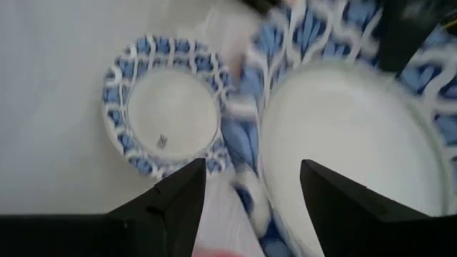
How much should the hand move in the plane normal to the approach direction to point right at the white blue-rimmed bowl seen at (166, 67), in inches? left by 3.6 in; up by 1.1 in
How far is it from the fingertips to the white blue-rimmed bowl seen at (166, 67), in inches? about 8.8 in
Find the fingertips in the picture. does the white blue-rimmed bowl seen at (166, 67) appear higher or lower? higher
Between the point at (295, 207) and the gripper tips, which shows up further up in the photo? the gripper tips
